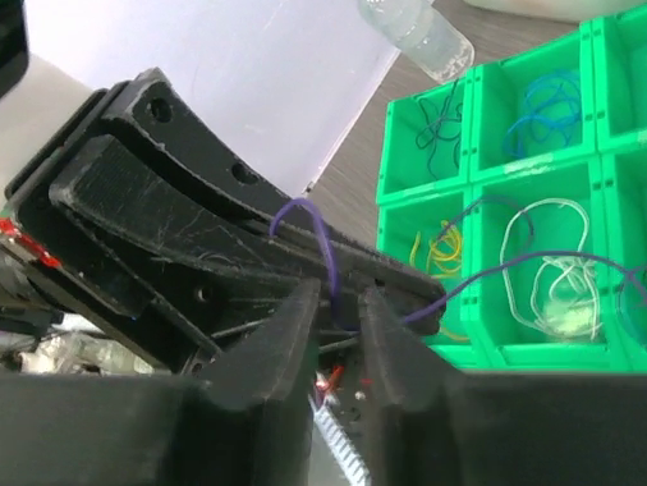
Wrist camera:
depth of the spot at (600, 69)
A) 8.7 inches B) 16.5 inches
B
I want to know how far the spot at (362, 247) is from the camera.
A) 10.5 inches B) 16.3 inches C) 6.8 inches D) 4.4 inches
C
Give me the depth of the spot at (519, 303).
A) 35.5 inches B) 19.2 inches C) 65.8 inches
B
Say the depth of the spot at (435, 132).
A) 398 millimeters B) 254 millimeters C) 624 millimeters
C
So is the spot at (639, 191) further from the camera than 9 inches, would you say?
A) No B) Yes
B
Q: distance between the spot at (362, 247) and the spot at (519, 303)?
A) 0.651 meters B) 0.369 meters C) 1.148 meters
B
